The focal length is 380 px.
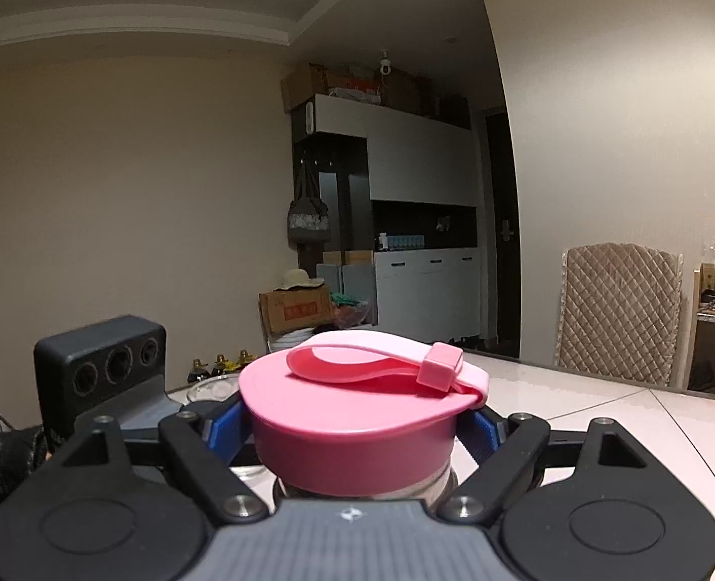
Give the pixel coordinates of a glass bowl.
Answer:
[209,386]

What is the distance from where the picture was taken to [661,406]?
0.366 m

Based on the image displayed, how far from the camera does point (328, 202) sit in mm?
2417

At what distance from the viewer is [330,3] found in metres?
1.628

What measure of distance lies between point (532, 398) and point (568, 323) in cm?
69.0

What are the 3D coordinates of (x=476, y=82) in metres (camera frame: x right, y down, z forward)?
(0.855, -1.505, 2.339)

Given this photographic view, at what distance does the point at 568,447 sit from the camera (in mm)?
83

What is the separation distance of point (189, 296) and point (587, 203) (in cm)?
201.6

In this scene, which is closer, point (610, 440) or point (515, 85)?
point (610, 440)

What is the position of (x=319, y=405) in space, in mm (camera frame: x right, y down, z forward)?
(-11, 33, 104)

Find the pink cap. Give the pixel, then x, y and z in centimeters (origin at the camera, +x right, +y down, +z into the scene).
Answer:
(356, 437), at (0.0, 3.7, 9.1)

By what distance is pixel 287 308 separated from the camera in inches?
82.89

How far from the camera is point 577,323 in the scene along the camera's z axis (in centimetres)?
100.9

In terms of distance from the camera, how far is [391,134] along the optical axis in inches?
90.49

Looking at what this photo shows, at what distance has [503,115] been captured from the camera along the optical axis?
230.2 cm

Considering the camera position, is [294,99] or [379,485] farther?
[294,99]

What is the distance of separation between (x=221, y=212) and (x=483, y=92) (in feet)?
6.421

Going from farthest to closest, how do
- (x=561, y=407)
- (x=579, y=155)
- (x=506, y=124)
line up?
1. (x=506, y=124)
2. (x=579, y=155)
3. (x=561, y=407)

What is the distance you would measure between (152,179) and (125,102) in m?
0.560
